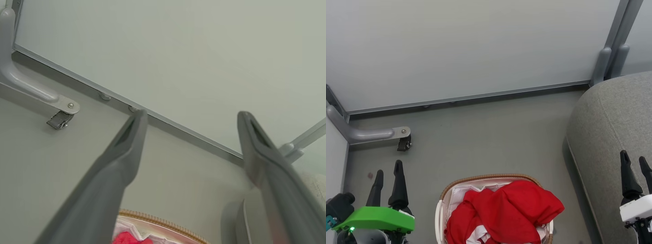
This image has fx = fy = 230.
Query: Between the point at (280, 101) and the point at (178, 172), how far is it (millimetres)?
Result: 413 mm
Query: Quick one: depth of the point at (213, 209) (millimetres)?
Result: 741 mm
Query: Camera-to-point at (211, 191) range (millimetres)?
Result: 781 mm
